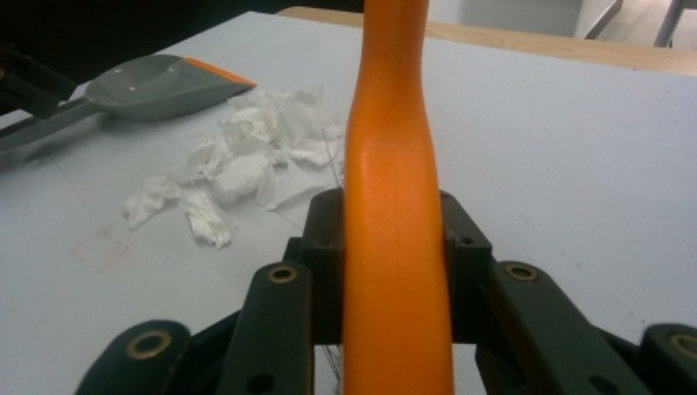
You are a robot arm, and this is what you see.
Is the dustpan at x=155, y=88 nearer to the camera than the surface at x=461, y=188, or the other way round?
the surface at x=461, y=188
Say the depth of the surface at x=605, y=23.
175.0 cm
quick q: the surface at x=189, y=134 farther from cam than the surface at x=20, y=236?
yes
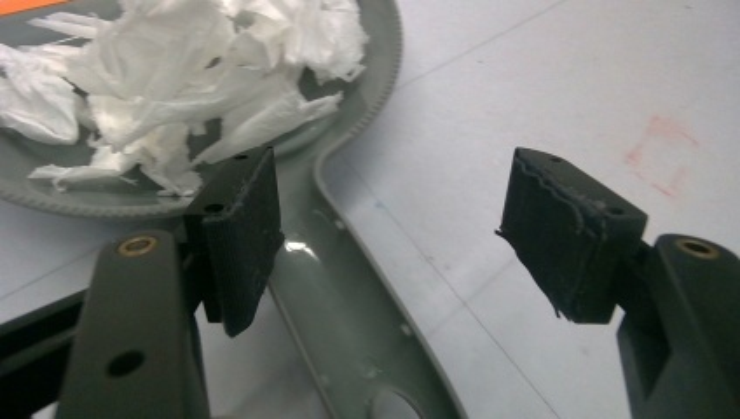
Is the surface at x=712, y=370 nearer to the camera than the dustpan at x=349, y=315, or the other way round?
the surface at x=712, y=370
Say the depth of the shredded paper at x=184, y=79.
12.4 cm
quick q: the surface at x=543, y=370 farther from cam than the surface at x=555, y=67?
no
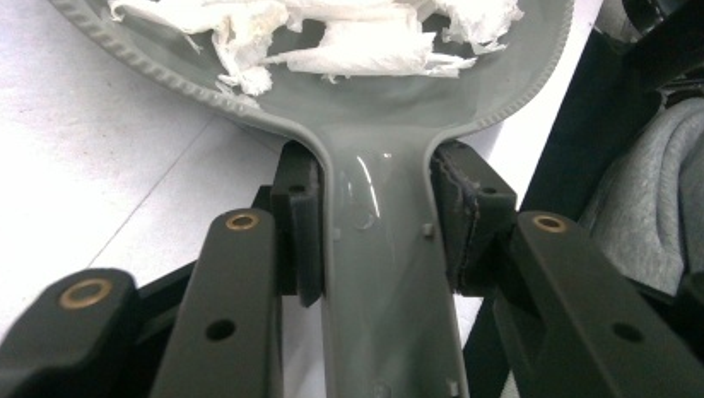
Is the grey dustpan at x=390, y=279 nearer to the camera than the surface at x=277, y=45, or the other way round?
the grey dustpan at x=390, y=279
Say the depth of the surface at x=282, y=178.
8.6 cm
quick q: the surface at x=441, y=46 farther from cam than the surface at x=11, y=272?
yes
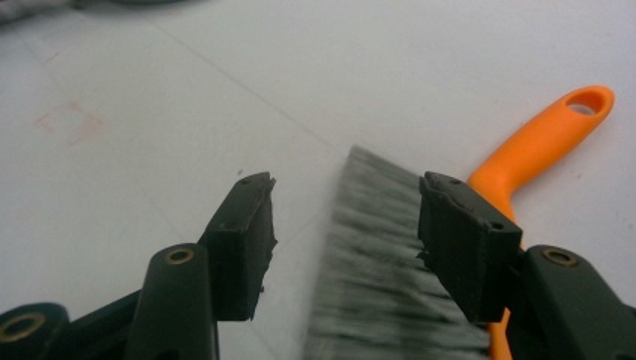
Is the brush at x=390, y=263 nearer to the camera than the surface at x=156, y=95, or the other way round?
the brush at x=390, y=263
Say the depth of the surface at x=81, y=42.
27.4 cm
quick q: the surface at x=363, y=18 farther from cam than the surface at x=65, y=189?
yes
